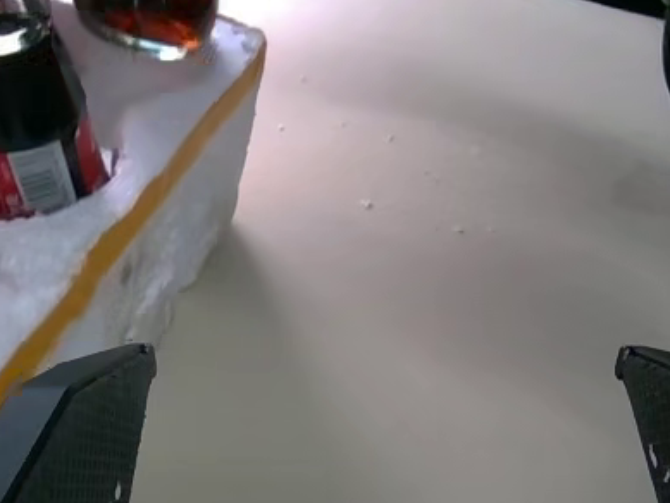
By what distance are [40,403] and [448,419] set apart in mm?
227

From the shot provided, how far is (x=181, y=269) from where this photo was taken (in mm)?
293

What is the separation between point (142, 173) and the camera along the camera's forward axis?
224 millimetres

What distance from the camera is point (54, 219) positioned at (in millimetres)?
206

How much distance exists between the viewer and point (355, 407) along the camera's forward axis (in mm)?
276

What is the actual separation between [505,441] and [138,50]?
21.6 cm

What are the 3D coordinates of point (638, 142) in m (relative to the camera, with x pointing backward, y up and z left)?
(-0.466, 0.073, -0.204)

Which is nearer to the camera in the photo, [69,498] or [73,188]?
[69,498]

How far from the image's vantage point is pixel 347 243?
1.136 ft

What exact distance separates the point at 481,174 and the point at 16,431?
367mm

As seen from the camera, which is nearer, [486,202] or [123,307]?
[123,307]

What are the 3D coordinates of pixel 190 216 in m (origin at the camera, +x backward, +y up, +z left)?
(-0.278, 0.014, 0.059)

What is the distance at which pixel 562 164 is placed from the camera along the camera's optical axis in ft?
1.413

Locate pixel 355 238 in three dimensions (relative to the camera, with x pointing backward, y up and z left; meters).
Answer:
(-0.351, 0.006, -0.011)

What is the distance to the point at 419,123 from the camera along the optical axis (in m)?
0.438

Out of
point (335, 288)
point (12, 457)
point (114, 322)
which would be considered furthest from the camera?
point (335, 288)

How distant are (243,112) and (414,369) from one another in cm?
13.4

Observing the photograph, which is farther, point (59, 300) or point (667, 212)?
point (667, 212)

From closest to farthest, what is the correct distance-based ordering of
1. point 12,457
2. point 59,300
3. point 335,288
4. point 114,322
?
point 12,457 → point 59,300 → point 114,322 → point 335,288

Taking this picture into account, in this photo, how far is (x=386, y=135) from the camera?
1.385 ft

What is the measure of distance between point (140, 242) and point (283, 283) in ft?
0.313

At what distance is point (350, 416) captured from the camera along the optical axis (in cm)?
27.2
